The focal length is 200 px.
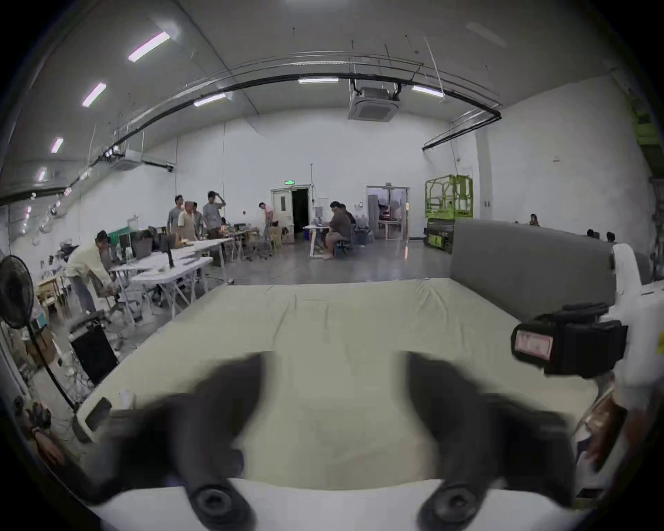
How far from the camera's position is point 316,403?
0.487 m

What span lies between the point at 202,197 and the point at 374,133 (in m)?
7.280

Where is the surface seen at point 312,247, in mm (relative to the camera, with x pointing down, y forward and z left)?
(-458, 4655, 473)

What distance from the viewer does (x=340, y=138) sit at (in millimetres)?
6375

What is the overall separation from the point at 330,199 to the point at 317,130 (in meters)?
2.806

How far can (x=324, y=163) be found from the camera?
659.8cm

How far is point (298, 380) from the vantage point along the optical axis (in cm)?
57.5

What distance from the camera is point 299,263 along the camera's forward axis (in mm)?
4395

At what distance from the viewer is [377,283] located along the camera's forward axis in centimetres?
147.6

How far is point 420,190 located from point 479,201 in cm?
241.7

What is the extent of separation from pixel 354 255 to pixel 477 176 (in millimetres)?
5893

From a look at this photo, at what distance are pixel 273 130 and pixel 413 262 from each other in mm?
6793

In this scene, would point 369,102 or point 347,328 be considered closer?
point 347,328

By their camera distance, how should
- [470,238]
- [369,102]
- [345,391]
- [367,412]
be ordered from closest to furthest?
[367,412]
[345,391]
[470,238]
[369,102]

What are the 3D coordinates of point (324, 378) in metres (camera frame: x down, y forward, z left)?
(0.374, 0.586, 0.025)

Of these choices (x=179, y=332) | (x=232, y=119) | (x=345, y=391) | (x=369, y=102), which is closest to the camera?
(x=345, y=391)

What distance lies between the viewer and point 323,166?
260.95 inches

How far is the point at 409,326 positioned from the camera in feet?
2.829

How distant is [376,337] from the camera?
80.4cm

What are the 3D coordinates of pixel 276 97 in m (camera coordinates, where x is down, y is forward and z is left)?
(-5.889, 5.009, 1.943)

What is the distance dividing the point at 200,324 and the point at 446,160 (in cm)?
930.5

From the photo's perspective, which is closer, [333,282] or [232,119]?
[333,282]

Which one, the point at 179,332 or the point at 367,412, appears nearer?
the point at 367,412
